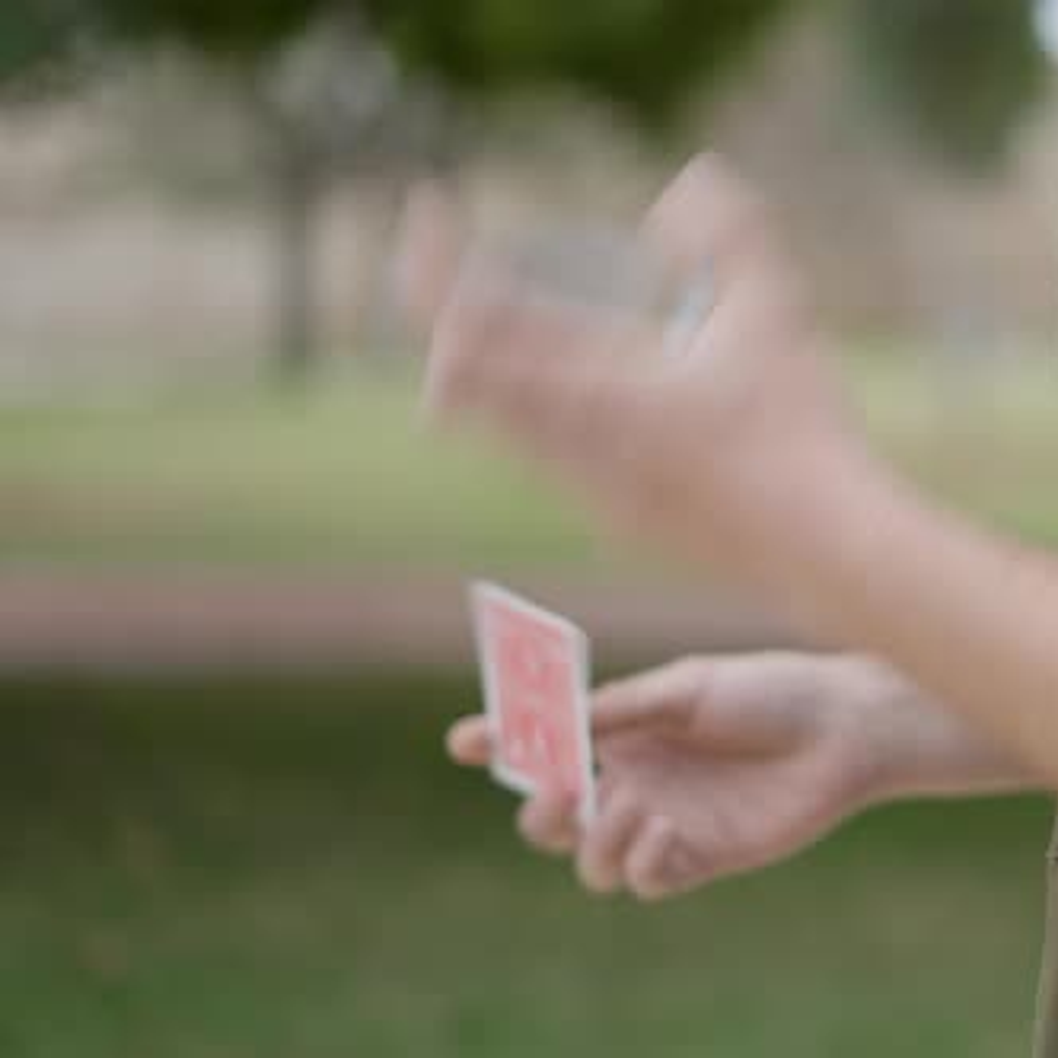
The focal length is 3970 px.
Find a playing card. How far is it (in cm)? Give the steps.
Position in the image: (533, 696)
Endpoints: (505, 591), (584, 820)
Apparent size = √((584 − 505)² + (820 − 591)²) = 242 px
Real size ≈ 9.2 cm
Depth = focal length × real size / apparent size = 3970 × 9.2 / 242 = 150.9 cm
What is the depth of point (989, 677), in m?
1.225
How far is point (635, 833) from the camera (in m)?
1.545
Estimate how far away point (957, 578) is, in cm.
122.2
